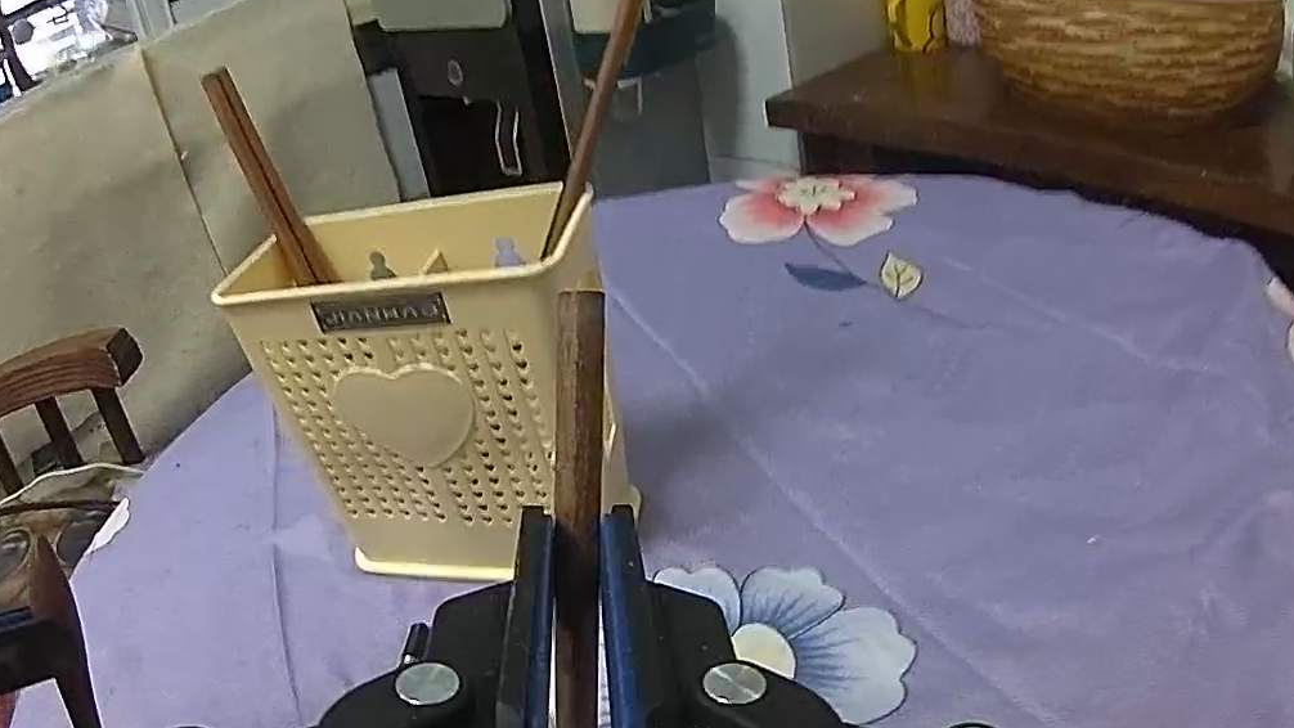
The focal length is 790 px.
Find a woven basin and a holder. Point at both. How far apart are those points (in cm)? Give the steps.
Woven basin: pixel (1131, 35), depth ≈ 55.4 cm
Holder: pixel (417, 395), depth ≈ 28.7 cm
Offset in the image plane ≈ 63.9 cm
Depth offset = 55.4 - 28.7 = 26.7 cm
Distance = sqrt(offset in the image plane^2 + depth offset^2) = sqrt(63.9^2 + 26.7^2) = 69.3 cm
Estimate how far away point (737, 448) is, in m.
0.38
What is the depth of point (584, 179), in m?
0.29
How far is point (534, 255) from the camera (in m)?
0.32
